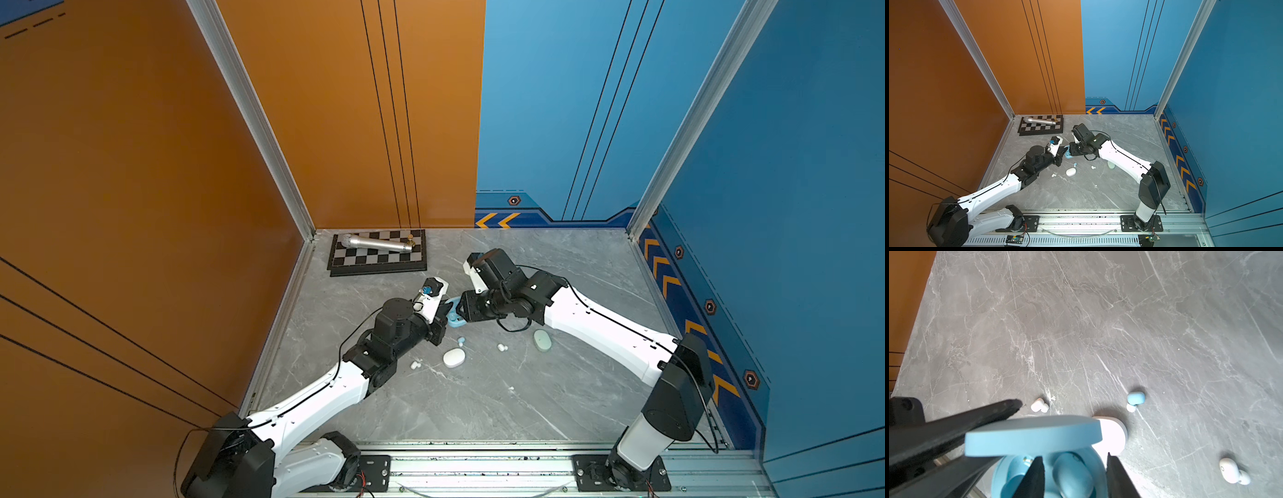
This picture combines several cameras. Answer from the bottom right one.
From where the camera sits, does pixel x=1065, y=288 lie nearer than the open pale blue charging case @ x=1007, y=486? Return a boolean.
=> False
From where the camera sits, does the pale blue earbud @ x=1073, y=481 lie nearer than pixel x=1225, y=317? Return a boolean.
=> True
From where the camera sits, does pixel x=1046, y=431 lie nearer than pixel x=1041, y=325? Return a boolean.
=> True
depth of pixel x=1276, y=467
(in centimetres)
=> 22.4 centimeters
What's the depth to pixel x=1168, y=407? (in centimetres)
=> 25.8 centimeters
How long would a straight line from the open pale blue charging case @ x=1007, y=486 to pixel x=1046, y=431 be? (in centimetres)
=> 5.0 centimeters
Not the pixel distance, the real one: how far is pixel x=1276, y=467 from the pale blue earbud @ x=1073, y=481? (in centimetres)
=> 23.4 centimeters
